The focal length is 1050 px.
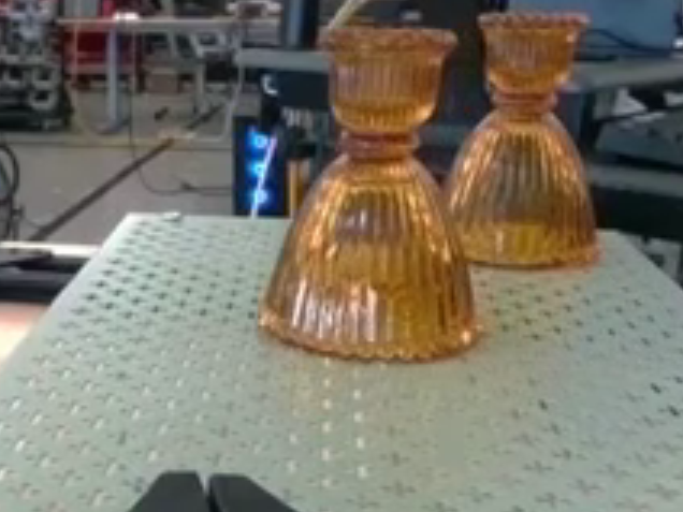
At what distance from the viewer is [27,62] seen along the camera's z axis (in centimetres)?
397.3

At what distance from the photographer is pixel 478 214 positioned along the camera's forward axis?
38.5cm

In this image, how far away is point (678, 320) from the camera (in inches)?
12.83

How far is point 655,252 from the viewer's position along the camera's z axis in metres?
0.726

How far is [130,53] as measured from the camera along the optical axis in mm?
4134

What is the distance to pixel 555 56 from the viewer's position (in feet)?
1.296

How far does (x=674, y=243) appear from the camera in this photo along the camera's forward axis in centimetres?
74.2

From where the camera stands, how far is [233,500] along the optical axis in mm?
96
